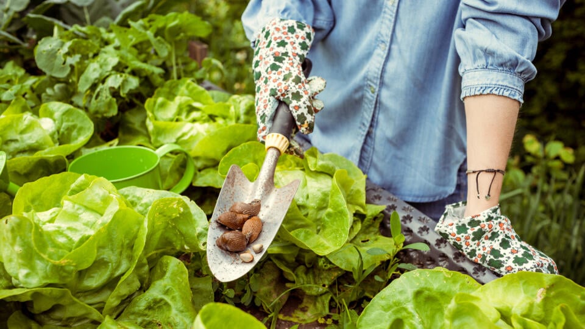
Prompt: The garden trowel at pixel 254,192 width, in cm?
Response: 8.0 cm

Prompt: Tell me the distance from the viewpoint to the garden trowel at pixel 254,192. Answer in cm.
Response: 83.7 cm

